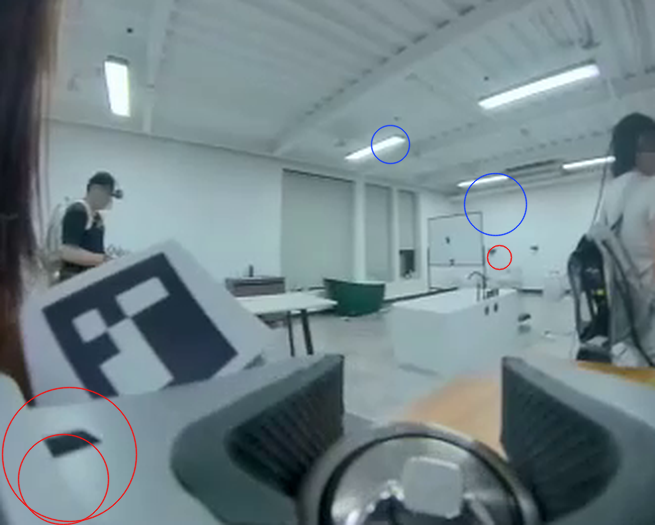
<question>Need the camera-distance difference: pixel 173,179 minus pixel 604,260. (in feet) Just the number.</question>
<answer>11.0</answer>
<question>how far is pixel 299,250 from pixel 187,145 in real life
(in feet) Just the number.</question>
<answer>7.5</answer>
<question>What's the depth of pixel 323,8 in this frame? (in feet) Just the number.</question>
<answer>5.4</answer>
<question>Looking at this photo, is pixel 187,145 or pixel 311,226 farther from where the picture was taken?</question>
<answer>pixel 311,226</answer>
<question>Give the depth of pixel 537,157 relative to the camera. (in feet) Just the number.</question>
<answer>12.5</answer>
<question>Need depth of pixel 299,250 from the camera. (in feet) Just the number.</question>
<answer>16.2</answer>
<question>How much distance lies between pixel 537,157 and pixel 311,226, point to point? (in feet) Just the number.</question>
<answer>12.9</answer>
